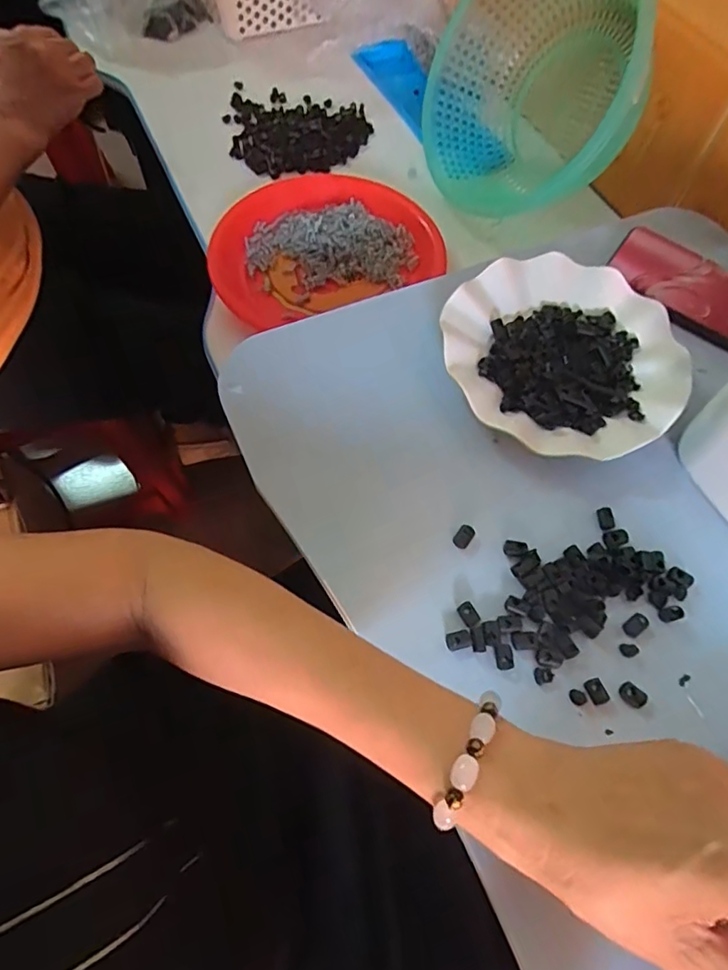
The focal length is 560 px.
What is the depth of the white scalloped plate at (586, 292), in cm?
43.5
